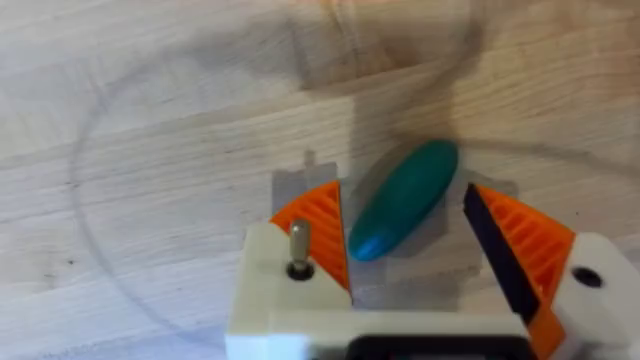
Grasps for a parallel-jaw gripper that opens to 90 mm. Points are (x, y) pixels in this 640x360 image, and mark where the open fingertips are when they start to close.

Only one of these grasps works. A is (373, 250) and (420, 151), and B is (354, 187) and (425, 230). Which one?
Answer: B

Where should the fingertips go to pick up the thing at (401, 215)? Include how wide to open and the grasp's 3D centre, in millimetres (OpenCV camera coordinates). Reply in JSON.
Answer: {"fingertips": [[362, 174], [433, 221]], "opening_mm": 55, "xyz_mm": [52, 9, 230]}

